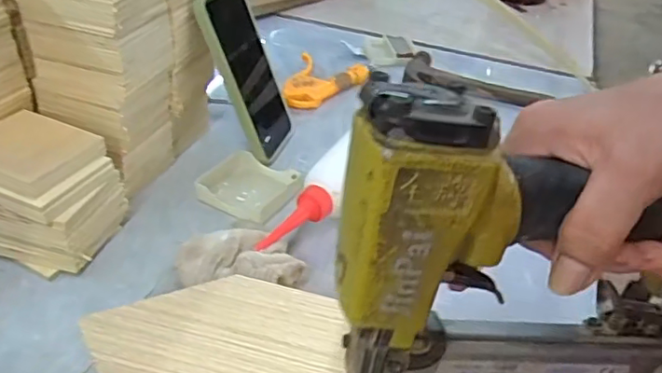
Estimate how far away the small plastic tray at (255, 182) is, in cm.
54.8
